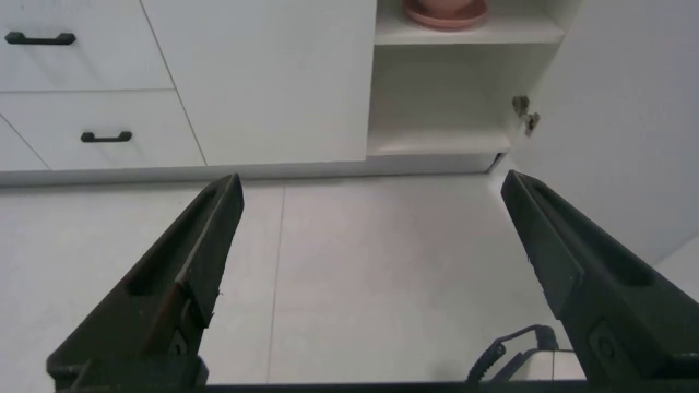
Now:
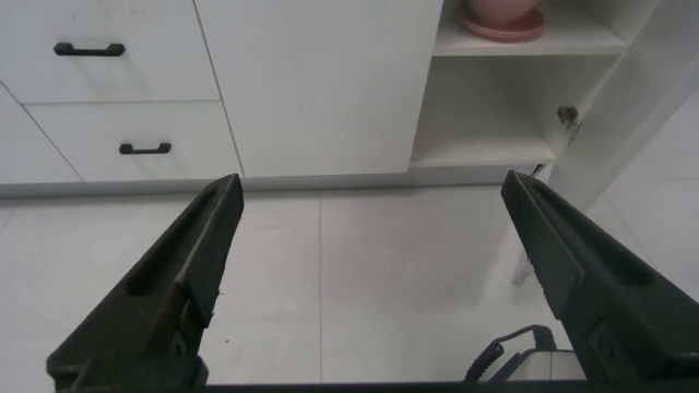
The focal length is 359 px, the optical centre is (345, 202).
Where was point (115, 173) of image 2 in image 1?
[79, 161]
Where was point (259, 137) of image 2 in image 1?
[215, 125]
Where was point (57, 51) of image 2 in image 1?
[8, 40]
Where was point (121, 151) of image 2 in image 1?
[83, 139]
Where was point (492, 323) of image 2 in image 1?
[442, 306]
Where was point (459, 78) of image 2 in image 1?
[425, 70]
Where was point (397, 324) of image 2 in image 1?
[348, 307]
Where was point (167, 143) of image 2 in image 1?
[128, 132]
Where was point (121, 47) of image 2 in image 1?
[72, 36]
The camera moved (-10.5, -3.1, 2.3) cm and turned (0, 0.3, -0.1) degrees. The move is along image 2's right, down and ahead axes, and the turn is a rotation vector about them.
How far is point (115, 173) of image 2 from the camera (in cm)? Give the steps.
Same point in image 1: (79, 161)
Lens distortion: small
Without the rotation = (79, 161) rotated by (0, -0.3, 0.1) degrees = (76, 160)
Parallax in x = 76 - 115 = -39 px
Pixels from centre = 76 - 345 = -269 px
Depth = (focal length * move right - pixels from centre * move ahead) / parallax = (359 * (-10.5) - (-269) * 2.3) / (-39) = (-3769.5 - (-618.7)) / (-39) = -3150.8 / (-39) = 80.8 cm
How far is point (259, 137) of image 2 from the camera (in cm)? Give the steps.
Same point in image 1: (215, 125)
Lens distortion: small
Without the rotation = (215, 125) rotated by (0, -0.3, 0.1) degrees = (213, 125)
Parallax in x = 213 - 259 = -46 px
Pixels from centre = 213 - 345 = -132 px
Depth = (focal length * move right - pixels from centre * move ahead) / parallax = (359 * (-10.5) - (-132) * 2.3) / (-46) = (-3769.5 - (-303.6)) / (-46) = -3465.9 / (-46) = 75.3 cm
